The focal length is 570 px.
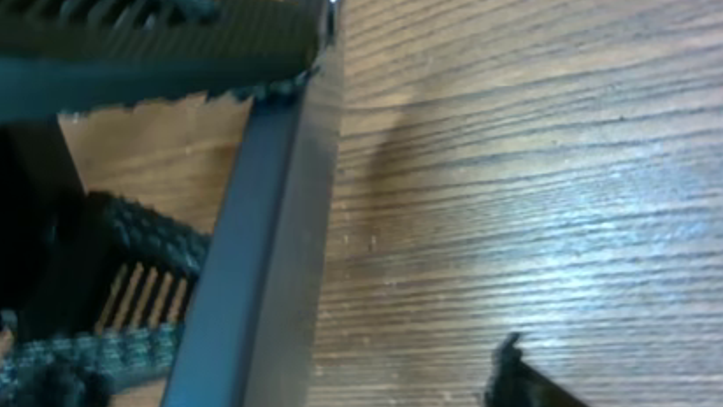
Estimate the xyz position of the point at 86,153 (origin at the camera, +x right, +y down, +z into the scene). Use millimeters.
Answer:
(-166, -30, 326)

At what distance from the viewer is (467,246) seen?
243 millimetres

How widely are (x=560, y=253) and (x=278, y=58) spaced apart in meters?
0.18

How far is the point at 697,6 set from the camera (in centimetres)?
23.8

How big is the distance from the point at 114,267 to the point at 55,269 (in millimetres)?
16

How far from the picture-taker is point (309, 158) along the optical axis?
0.10 metres

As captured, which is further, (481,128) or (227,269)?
(481,128)

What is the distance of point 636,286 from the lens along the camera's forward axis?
221mm

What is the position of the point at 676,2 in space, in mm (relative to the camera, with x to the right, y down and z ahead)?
(126, -82, 241)

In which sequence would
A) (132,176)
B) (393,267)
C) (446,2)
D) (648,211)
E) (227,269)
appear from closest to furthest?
1. (227,269)
2. (648,211)
3. (393,267)
4. (446,2)
5. (132,176)

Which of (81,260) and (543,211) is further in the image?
(543,211)

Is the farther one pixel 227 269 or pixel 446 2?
pixel 446 2

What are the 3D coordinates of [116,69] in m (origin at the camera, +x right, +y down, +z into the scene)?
(-0.033, -0.018, 0.073)

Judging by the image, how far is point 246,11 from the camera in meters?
0.09

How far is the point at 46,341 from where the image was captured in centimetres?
13.4

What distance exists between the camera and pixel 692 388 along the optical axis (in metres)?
0.21

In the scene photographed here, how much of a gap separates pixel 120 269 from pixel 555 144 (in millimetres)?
176

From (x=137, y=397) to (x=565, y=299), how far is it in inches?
7.95

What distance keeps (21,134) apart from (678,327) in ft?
0.72

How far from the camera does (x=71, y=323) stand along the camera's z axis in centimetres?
13.8

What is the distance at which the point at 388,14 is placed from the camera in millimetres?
283

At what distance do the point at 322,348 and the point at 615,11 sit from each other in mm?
189

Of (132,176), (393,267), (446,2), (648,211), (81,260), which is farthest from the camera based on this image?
(132,176)
